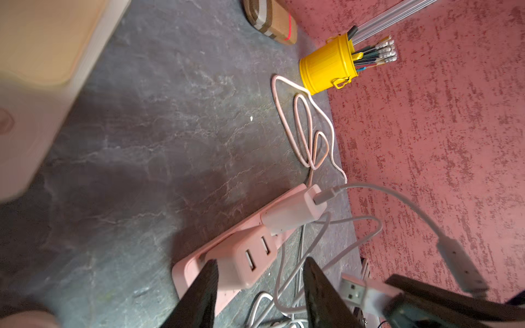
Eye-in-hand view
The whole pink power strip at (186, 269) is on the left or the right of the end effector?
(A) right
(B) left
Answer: B
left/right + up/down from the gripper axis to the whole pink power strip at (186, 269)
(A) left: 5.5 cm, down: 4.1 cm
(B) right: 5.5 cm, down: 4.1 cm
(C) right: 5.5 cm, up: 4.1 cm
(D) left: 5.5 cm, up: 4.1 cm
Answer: A
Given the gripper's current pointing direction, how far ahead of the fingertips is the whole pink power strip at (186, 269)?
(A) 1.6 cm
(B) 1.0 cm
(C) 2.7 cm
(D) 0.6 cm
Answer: C
